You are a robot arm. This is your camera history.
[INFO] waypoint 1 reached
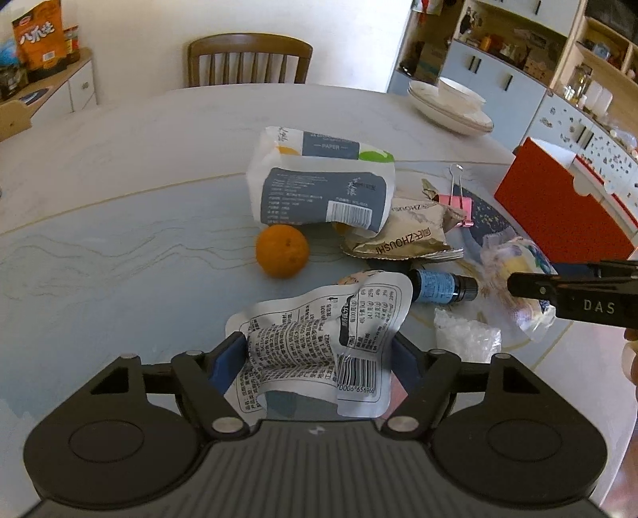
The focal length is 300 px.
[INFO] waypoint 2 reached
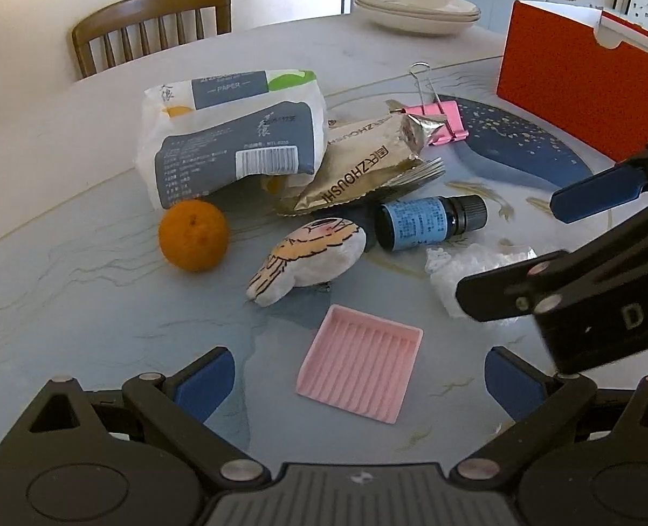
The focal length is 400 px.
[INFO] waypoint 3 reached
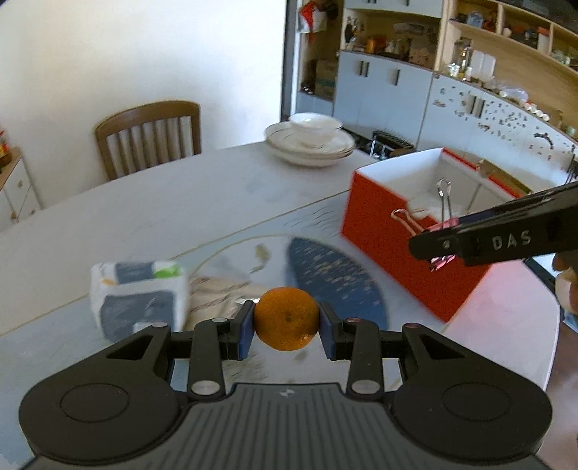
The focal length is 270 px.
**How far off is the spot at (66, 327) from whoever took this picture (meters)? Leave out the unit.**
0.235

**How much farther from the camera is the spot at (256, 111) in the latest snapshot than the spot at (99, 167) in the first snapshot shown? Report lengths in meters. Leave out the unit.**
1.001

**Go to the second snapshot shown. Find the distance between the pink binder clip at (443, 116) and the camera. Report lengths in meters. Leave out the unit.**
0.246

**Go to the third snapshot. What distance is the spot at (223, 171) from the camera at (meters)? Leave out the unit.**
0.529

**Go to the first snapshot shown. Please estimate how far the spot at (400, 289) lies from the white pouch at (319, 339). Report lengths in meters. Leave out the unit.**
0.041

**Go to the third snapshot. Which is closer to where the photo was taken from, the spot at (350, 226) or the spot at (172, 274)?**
spot at (172, 274)

